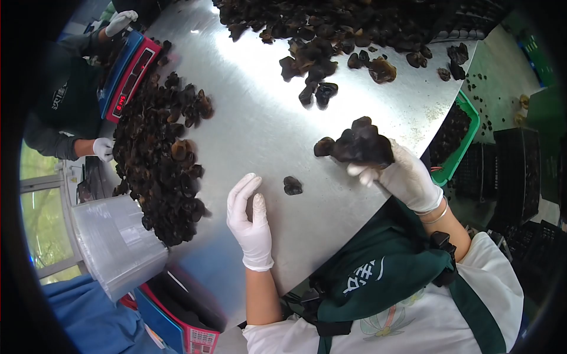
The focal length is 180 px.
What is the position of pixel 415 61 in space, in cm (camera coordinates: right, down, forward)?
(22.3, -22.4, 23.0)

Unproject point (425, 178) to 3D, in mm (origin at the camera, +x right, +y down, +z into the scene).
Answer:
(163, -2, 187)

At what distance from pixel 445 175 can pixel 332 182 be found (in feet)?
2.857

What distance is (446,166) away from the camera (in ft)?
2.578

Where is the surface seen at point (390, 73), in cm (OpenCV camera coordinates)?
(15.8, -18.1, 23.7)

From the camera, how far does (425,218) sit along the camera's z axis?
224mm

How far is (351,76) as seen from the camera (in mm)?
270

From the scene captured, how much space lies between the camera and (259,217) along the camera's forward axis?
25.7 cm

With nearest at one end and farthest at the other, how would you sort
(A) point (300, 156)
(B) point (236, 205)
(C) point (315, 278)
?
1. (B) point (236, 205)
2. (A) point (300, 156)
3. (C) point (315, 278)

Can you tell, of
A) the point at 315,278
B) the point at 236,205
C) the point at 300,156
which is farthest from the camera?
the point at 315,278

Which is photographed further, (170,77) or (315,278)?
(315,278)

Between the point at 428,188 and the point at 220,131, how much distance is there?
361 mm

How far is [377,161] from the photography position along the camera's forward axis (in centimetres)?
20.3

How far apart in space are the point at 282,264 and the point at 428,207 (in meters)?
0.270

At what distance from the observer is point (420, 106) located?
250mm

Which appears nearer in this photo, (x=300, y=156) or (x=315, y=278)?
(x=300, y=156)

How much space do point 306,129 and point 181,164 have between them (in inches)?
10.47

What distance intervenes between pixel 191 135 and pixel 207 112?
0.231 ft

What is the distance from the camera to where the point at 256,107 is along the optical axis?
302 millimetres

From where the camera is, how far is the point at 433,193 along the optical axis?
0.637 ft

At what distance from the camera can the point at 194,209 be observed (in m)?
0.332

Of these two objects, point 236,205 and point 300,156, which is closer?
point 236,205

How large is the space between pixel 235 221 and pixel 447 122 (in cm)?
114.1
